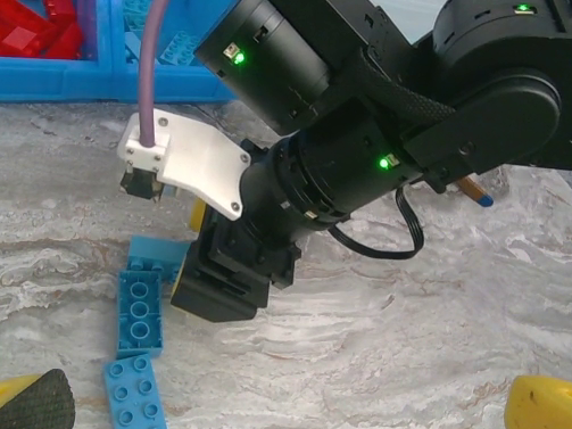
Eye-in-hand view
depth of the studs-up brick at (137, 407)
Tell me briefly.
Answer: It's about 28.7cm away.
Between point (560, 178) and point (147, 232), which is nearer the lens? Tell me briefly.
Answer: Point (147, 232) is nearer the lens.
depth of point (318, 138)
Tell me briefly.
Answer: The camera is 23.1cm from point (318, 138).
Checking: how far is point (342, 75) from my camera right now? Tell me briefly.
Answer: 19.9cm or so.
